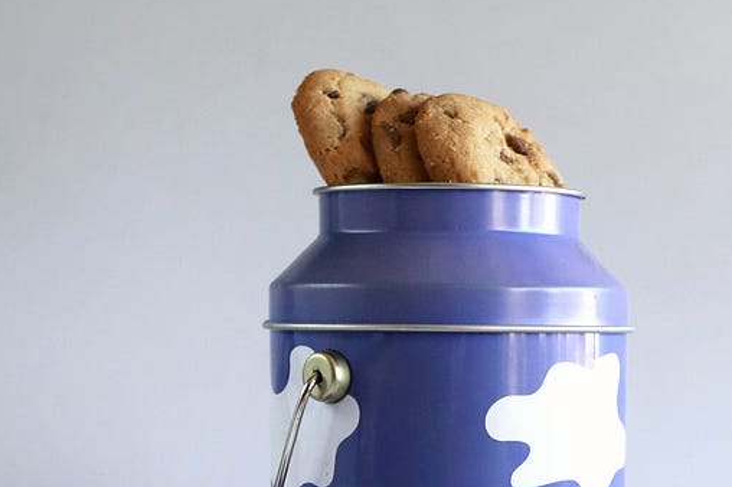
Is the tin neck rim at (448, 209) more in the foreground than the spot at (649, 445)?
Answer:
yes
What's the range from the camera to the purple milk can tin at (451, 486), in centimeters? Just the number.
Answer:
70.4
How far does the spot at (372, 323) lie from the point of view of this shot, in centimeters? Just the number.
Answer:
69.9
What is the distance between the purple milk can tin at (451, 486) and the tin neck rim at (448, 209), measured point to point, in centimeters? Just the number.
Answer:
6.7
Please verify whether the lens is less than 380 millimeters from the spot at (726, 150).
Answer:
no
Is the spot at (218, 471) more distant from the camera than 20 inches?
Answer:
yes
